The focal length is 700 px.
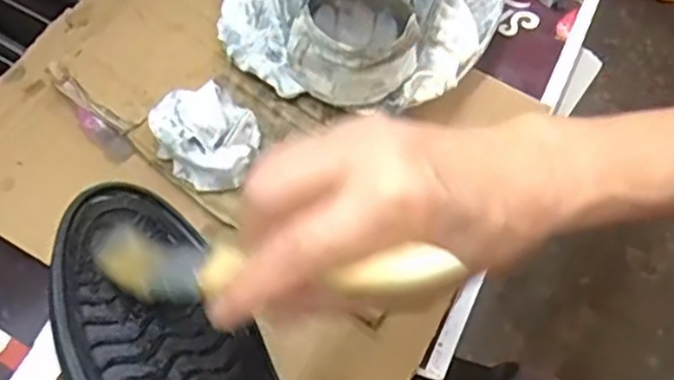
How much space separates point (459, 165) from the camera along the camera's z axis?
0.836 ft

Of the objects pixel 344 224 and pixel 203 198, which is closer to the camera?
pixel 344 224

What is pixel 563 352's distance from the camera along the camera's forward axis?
4.018 feet

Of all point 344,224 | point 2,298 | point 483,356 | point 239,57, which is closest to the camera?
point 344,224

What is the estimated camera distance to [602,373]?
121.8 cm

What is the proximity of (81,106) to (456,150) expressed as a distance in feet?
0.878

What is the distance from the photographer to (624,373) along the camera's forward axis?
1.217m

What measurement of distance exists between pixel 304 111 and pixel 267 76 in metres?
0.032

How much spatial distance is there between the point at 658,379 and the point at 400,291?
1.145m

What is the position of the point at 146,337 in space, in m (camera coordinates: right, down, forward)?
(-0.075, 0.058, 0.274)

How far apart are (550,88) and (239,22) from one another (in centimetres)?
22.1

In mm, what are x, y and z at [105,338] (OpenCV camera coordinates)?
(-88, 56, 264)

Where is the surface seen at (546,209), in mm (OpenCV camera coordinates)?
(80, 7, 265)

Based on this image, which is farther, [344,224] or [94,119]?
[94,119]

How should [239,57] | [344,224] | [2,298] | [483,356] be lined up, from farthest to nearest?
[483,356] > [239,57] > [2,298] > [344,224]

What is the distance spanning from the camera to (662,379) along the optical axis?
1207 millimetres

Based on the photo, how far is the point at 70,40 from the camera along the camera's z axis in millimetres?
467

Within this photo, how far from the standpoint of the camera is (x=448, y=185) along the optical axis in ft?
0.797

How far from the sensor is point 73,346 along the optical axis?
9.98 inches

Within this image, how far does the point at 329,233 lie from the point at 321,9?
0.794 feet

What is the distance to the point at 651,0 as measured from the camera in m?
1.568

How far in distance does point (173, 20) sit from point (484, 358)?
35.14 inches

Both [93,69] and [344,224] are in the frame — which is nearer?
[344,224]
